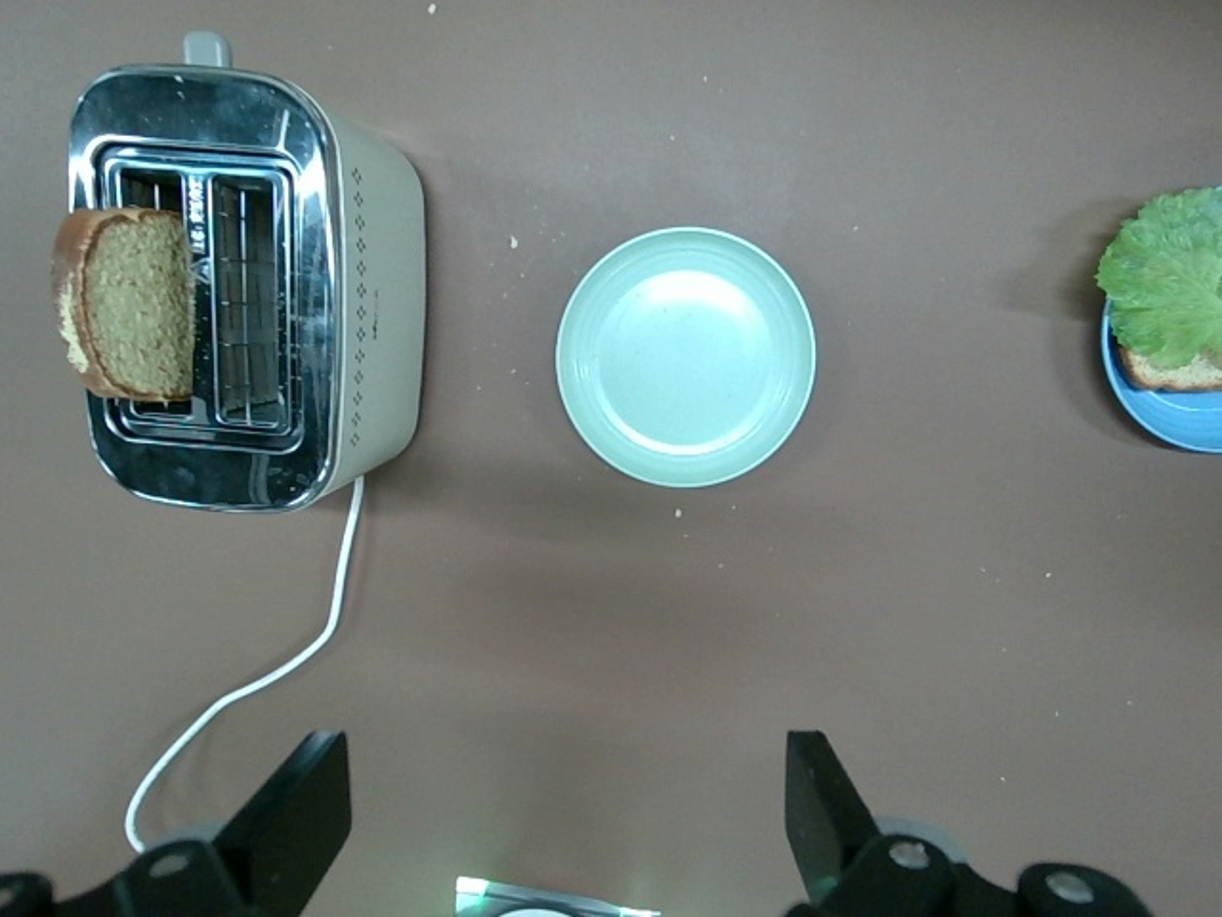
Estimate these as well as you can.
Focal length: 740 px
If a scanner swept across the photo starting from its right edge, which would it reach first, the toaster located at (302, 211) or the lettuce located at (1159, 272)? the lettuce
After rotating the image 180 degrees, is the lettuce located at (1159, 272) on the right or left of the toaster located at (302, 211)? left
